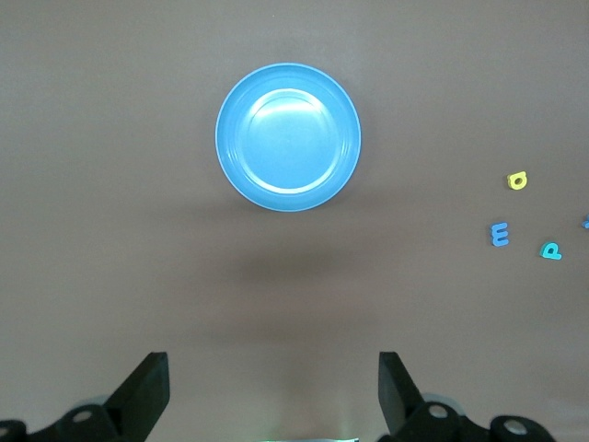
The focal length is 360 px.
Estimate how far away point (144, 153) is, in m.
0.507
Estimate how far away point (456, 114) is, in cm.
50.1
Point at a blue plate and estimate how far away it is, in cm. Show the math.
Location: (287, 140)
Edges: (288, 63), (288, 211)
Apparent size = 211 - 63 = 148 px
Real size ≈ 19.7 cm
Depth = focal length × real size / apparent size = 360 × 19.7 / 148 = 47.9 cm
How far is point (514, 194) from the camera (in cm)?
53.5
